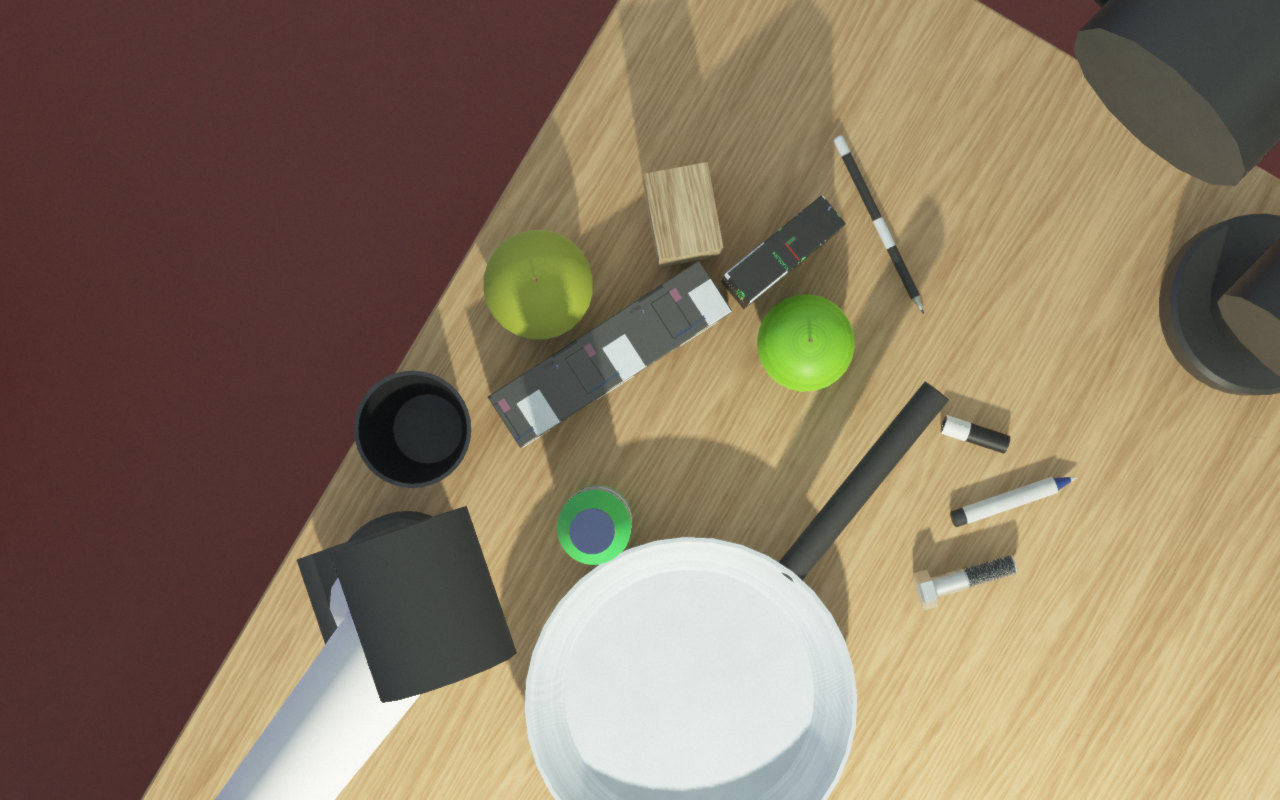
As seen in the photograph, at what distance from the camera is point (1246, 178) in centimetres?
126.1

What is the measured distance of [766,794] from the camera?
1.248 meters

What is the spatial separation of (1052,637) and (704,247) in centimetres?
39.3

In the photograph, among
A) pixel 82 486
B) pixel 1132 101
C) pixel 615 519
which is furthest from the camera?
pixel 82 486

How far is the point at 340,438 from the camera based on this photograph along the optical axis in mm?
1869

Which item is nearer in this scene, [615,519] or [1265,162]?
[615,519]

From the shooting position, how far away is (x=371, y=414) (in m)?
1.195

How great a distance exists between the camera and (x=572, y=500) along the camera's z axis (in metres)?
1.149

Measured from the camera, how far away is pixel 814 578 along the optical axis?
125.6cm

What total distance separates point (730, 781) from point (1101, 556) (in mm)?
325

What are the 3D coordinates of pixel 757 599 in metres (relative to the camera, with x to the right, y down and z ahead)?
(0.088, 0.149, 1.252)

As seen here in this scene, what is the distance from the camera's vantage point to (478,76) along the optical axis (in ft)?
6.149

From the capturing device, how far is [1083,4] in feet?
6.152

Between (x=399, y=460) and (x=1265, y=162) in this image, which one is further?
(x=1265, y=162)

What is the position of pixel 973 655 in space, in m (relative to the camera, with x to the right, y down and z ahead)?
(0.250, 0.191, 1.256)

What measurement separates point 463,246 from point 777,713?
2.622ft

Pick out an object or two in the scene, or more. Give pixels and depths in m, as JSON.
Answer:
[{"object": "box", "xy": [610, 354], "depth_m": 1.222}, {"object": "marker", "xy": [1008, 500], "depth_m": 1.244}]

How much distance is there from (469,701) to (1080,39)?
0.700 meters
